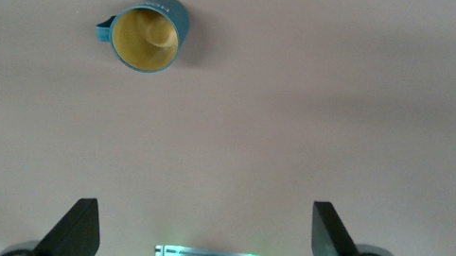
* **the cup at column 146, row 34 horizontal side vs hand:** Left.
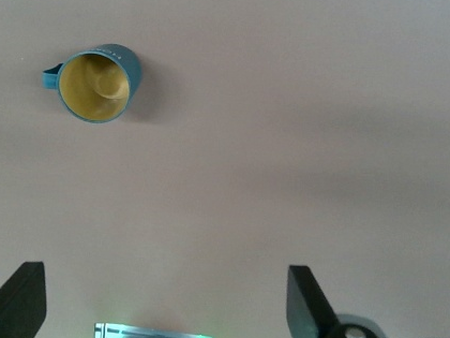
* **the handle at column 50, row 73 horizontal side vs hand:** Left.
